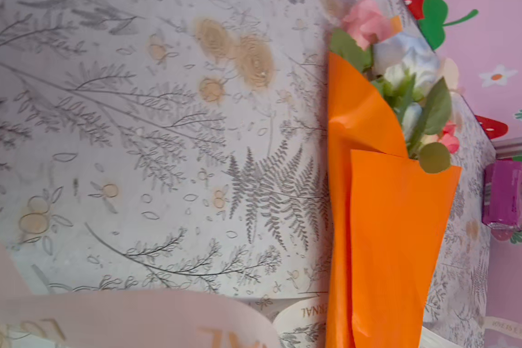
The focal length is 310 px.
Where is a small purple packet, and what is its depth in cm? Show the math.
Pixel: (504, 204)
Endpoints: (503, 229), (506, 160)
Span in pixels = √((506 − 503)² + (229 − 160)²) = 69 px
Physical span ≈ 14.2 cm
Distance = focal length × physical span ÷ span in pixels = 310 × 14.2 ÷ 69 = 63.8 cm
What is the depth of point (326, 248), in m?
0.338
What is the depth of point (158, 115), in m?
0.217
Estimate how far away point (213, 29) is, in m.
0.247
